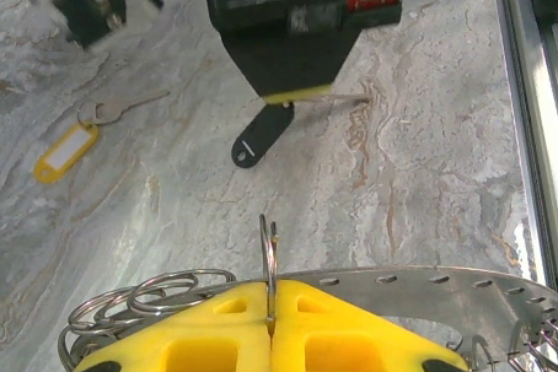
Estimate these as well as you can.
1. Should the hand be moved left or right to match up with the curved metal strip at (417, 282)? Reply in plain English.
The curved metal strip at (417, 282) lies to the gripper's right.
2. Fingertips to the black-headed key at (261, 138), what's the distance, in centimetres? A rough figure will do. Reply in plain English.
From the fingertips, the distance to the black-headed key at (261, 138) comes to 18 centimetres.
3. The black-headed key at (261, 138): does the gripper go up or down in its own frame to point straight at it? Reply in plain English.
In the gripper's frame, the vertical direction toward the black-headed key at (261, 138) is down.
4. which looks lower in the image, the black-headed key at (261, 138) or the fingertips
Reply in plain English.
In the image, the fingertips appear lower than the black-headed key at (261, 138).
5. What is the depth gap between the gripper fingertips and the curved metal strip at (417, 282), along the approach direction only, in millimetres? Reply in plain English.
Along where the gripper points, the separation between its tips and the curved metal strip at (417, 282) is 12 millimetres.
